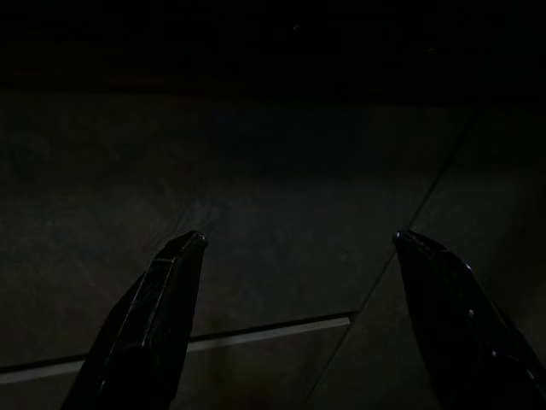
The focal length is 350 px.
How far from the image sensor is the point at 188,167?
0.160 metres

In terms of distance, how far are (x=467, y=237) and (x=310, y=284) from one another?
0.124m

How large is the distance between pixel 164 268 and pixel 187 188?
89 millimetres

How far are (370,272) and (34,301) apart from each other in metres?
0.212

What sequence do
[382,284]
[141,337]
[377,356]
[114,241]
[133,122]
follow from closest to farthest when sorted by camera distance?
[141,337], [133,122], [114,241], [382,284], [377,356]

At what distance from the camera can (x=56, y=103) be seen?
0.416 feet

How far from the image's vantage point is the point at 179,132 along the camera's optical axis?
5.78 inches

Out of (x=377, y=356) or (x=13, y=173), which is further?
(x=377, y=356)

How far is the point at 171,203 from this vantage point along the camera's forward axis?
17.0 cm

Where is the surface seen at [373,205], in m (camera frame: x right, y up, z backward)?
(0.059, -0.002, -0.209)

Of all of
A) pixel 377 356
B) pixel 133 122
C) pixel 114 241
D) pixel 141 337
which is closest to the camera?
pixel 141 337

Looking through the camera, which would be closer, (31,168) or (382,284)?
(31,168)

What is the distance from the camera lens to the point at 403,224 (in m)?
0.229

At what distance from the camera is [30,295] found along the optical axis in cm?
18.6

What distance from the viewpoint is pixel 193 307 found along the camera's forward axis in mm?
97

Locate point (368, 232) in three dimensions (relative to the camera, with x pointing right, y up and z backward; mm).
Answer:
(60, -20, -225)

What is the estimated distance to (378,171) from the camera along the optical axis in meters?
0.191

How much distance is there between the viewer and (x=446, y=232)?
9.84 inches

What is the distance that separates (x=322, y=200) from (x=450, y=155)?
0.261 feet

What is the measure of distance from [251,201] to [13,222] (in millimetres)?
108

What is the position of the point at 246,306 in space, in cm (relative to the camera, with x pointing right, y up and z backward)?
(-2.0, -7.3, -24.1)

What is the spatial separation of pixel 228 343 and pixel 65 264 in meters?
0.132

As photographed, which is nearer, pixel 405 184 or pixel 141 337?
pixel 141 337
